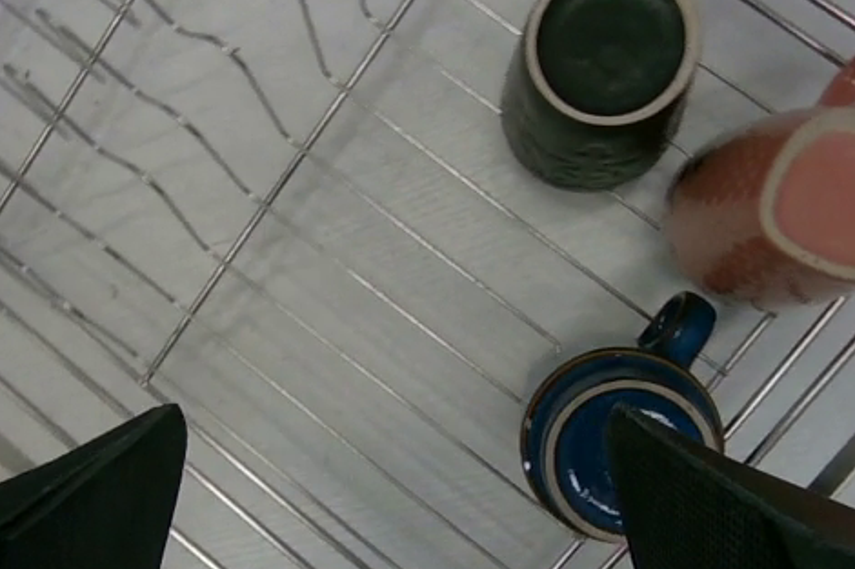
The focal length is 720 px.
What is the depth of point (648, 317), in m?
0.303
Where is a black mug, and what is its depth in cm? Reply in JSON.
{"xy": [606, 59], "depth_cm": 20.5}
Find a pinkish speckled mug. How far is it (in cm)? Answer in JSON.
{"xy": [804, 208], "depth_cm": 18.8}
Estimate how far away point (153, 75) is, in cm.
34.1
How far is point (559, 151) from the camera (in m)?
0.236
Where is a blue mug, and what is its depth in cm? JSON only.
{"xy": [646, 377], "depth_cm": 21.2}
